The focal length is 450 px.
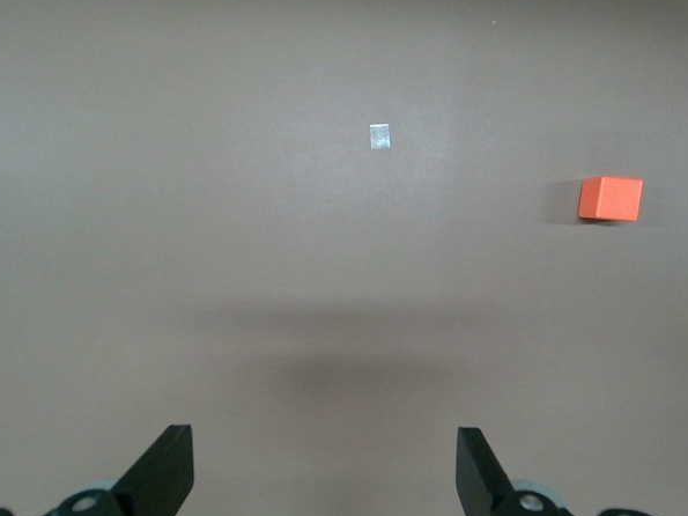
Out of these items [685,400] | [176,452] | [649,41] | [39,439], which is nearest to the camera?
[176,452]

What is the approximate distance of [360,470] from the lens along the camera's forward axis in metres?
0.617

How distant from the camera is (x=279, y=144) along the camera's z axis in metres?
0.577

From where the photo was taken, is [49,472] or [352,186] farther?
[49,472]

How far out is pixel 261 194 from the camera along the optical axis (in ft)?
1.917

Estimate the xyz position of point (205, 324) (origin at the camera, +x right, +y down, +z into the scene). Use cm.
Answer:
(-18.7, 9.0, 60.6)

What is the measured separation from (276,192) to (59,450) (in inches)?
18.95

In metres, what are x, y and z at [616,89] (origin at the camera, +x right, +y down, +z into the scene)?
(0.340, -0.210, 0.550)

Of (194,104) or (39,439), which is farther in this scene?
(39,439)

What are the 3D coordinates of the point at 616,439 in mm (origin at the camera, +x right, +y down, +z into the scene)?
(374, 248, 595)

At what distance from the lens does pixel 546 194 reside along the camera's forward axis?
567mm

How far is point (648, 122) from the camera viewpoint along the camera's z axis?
552 millimetres

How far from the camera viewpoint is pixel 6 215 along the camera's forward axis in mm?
604

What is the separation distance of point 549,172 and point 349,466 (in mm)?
476

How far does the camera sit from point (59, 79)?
0.581m

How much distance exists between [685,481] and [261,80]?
2.570 feet

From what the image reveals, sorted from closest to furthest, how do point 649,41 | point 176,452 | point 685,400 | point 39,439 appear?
point 176,452 < point 649,41 < point 685,400 < point 39,439

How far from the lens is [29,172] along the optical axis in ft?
1.956

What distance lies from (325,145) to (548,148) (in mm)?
283

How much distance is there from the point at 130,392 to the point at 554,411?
1.916 feet

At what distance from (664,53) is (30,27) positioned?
0.791m

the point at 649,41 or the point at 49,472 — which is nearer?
the point at 649,41

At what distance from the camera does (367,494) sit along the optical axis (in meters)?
0.620
